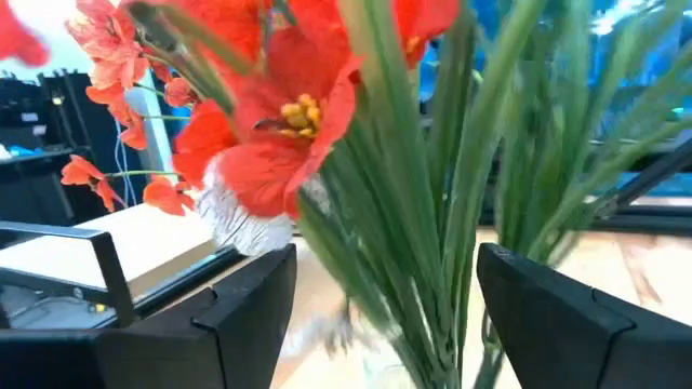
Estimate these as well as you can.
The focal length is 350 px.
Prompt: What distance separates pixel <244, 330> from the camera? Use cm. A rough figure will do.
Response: It's about 7 cm away.

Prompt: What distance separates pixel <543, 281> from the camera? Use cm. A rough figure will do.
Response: It's about 8 cm away.

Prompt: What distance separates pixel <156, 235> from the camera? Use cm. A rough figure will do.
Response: It's about 30 cm away.

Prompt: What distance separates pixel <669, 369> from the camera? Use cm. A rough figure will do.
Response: It's about 5 cm away.

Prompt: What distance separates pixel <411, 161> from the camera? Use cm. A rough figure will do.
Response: It's about 10 cm away.

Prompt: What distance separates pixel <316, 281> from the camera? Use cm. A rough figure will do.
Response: It's about 49 cm away.

